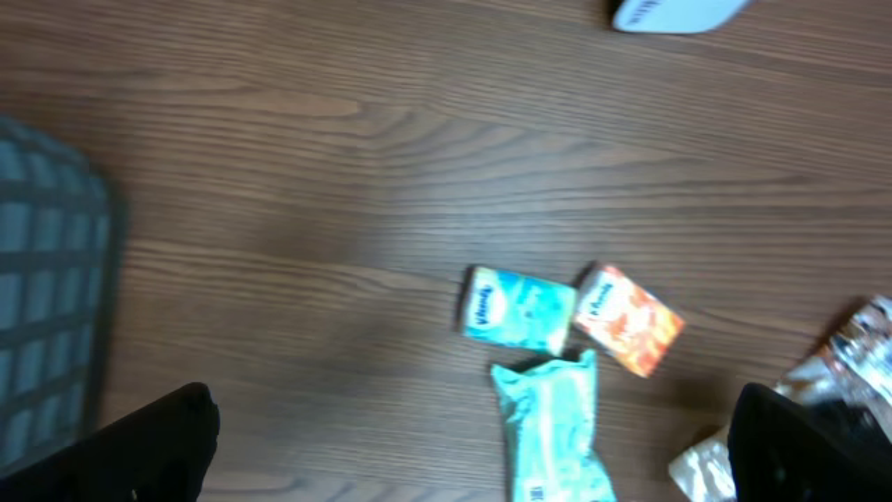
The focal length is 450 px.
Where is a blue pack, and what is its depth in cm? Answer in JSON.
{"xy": [547, 395], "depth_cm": 32.7}
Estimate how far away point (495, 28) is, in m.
0.35
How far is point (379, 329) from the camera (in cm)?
34.2
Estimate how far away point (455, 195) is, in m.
0.35
